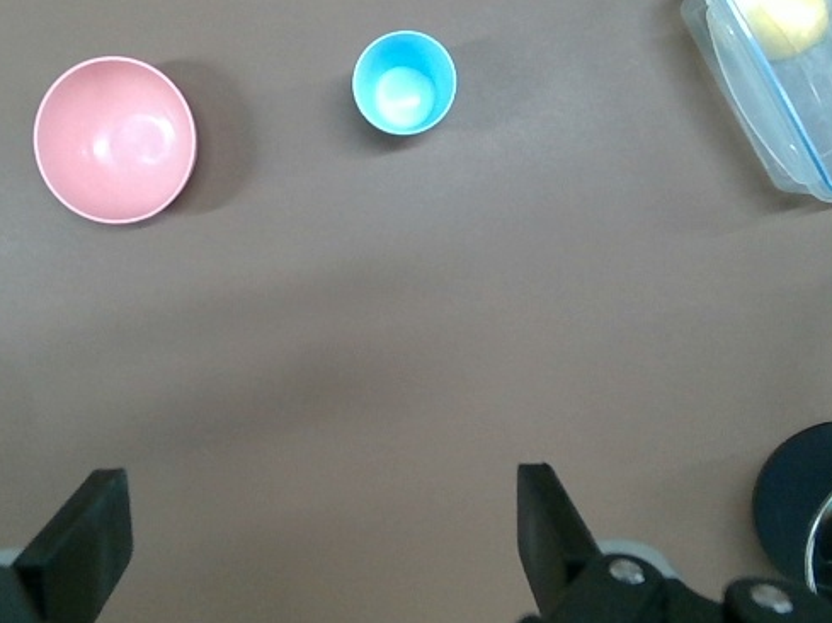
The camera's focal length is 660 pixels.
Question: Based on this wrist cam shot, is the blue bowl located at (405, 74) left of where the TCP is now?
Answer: nope

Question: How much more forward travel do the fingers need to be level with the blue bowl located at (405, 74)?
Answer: Roughly 41.0 cm ahead of the tips.

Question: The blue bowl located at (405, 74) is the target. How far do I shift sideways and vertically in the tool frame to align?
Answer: The gripper should go 4.5 cm to the right and 14.8 cm up.

